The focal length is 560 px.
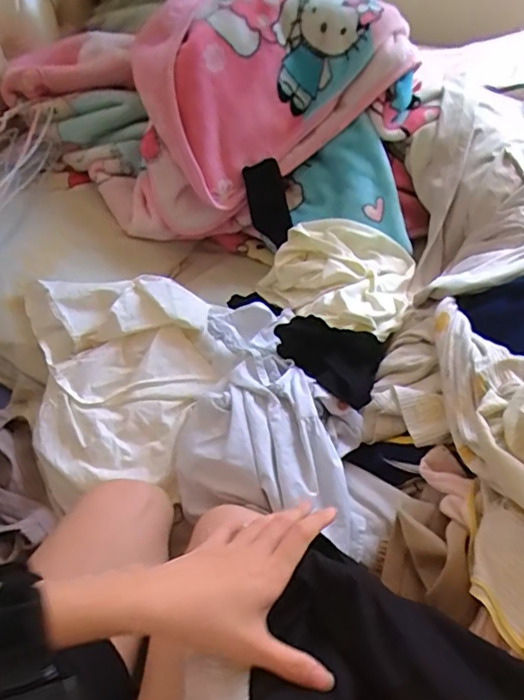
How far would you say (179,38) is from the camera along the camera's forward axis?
783mm

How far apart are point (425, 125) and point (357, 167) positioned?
121 mm

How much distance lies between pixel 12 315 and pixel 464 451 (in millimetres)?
555

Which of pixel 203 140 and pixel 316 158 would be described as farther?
pixel 316 158

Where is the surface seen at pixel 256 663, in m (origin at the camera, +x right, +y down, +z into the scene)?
(-0.004, 0.199, 0.353)

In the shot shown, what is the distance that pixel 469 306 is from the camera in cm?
67.1

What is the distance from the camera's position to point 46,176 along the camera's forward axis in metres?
0.83

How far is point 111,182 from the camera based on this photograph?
81.8cm

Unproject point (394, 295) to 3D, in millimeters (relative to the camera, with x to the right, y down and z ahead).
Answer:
(180, -75, 759)

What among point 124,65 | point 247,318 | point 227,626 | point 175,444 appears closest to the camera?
point 227,626

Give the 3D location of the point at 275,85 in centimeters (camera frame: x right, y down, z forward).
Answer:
(1.9, -37.8, 79.7)

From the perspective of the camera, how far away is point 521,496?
1.387 feet

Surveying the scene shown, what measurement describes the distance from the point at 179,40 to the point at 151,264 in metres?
0.32

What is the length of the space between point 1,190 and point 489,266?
24.24 inches

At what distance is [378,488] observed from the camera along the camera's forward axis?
58.5 centimetres

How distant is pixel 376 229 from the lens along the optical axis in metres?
0.81

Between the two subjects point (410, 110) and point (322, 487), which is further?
point (410, 110)

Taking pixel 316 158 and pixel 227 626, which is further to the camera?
pixel 316 158

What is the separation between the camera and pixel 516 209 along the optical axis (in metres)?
0.77

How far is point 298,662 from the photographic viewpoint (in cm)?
35.7

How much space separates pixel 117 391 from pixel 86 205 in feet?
1.07

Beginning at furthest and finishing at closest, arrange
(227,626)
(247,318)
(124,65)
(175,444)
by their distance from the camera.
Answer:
(124,65), (247,318), (175,444), (227,626)

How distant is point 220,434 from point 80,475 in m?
0.17
